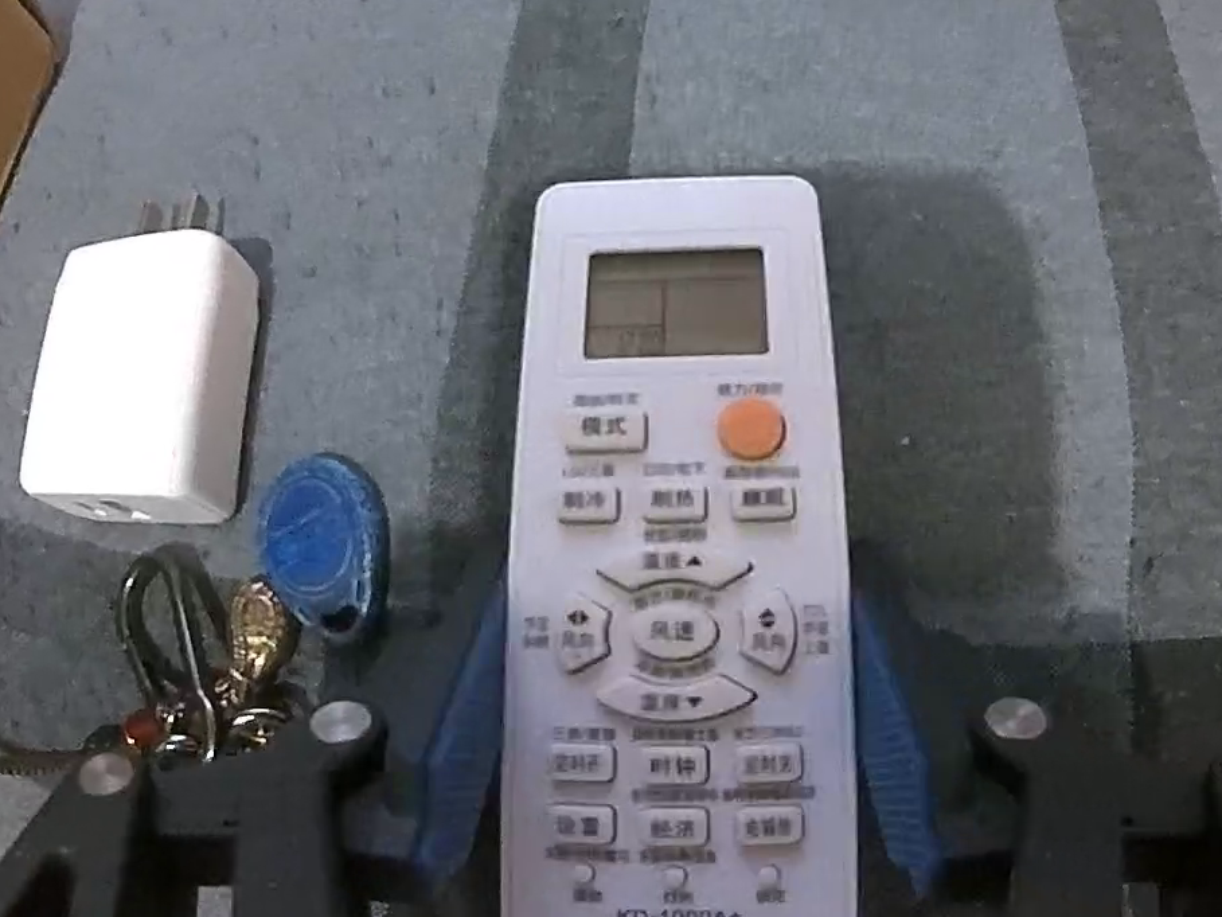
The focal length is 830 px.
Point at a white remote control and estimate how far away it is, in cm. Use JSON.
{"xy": [682, 767], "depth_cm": 9.7}
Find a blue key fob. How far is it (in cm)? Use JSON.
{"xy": [324, 511], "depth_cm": 12.8}
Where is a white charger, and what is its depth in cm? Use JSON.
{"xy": [144, 366], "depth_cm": 12.2}
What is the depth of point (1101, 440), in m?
0.123
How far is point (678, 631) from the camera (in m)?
0.104
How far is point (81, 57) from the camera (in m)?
0.179
